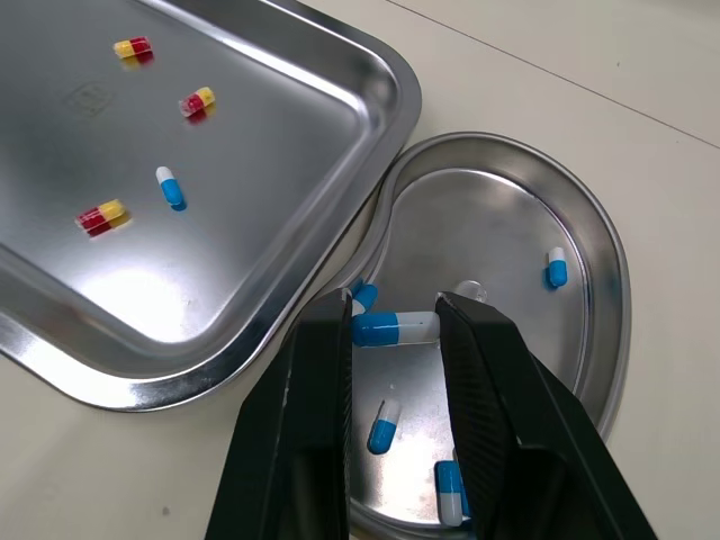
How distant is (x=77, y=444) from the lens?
158 mm

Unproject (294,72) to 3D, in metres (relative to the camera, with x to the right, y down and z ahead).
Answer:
(-0.037, -0.112, 0.243)

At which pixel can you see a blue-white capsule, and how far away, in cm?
(394, 329), 9.9 cm

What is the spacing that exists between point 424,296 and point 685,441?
120mm

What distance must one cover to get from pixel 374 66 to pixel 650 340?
18.7cm

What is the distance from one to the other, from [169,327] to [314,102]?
14.0cm

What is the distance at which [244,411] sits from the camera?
6.6 cm

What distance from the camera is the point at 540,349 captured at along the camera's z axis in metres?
0.191

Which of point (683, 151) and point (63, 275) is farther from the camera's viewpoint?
point (683, 151)

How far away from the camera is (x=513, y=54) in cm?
27.8

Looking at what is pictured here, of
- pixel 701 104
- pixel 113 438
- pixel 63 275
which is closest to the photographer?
pixel 113 438

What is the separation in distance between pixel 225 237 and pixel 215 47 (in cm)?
12.5

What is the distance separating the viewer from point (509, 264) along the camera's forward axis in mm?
209

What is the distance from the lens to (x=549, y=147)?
243 millimetres

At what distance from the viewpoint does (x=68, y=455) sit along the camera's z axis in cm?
15.6

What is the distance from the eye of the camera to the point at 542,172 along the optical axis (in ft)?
0.717

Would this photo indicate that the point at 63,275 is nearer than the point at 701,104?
Yes

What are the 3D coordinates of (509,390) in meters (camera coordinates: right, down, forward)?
(0.022, 0.017, 0.065)
